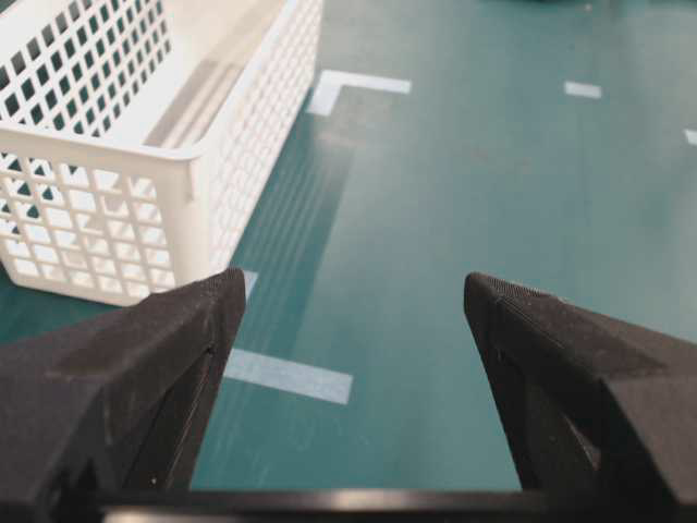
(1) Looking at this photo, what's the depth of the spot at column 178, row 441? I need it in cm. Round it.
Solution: 13
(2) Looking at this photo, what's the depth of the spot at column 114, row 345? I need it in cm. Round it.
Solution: 10
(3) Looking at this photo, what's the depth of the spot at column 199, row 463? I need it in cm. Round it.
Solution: 32
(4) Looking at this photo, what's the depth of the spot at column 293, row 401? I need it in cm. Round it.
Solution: 34
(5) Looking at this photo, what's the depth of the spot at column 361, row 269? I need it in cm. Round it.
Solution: 41
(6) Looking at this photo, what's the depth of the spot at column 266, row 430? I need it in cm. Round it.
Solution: 33
